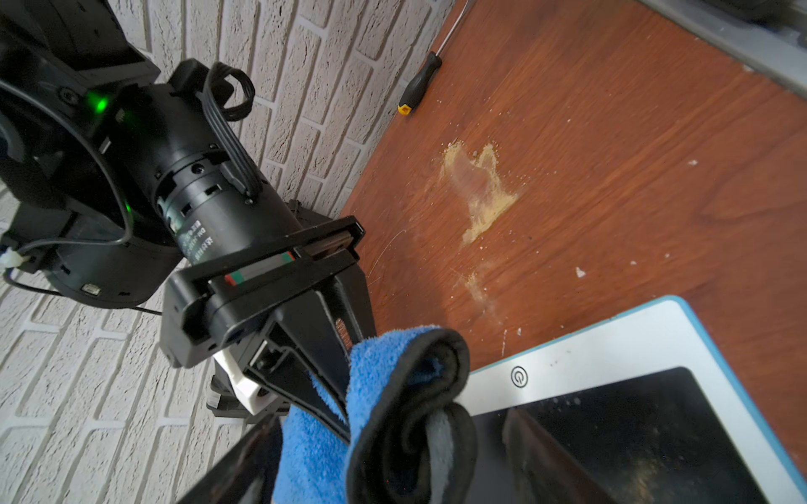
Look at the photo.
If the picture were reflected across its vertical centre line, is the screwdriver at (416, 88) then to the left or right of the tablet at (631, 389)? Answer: right
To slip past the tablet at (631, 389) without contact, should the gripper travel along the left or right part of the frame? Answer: left
